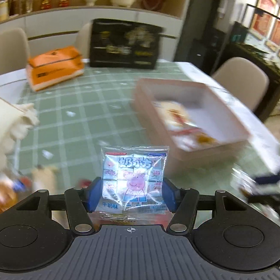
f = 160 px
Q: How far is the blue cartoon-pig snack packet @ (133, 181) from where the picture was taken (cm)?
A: I'd say 13.8 cm.
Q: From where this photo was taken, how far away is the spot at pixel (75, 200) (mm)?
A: Roughly 79 mm.
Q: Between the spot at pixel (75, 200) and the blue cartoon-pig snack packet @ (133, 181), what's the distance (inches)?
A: Straight line: 2.6 in.
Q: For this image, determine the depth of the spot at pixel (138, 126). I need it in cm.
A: The spot at pixel (138, 126) sits about 31.8 cm away.
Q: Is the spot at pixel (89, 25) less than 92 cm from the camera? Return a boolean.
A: True
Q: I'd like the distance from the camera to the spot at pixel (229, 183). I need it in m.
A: 0.269 m.
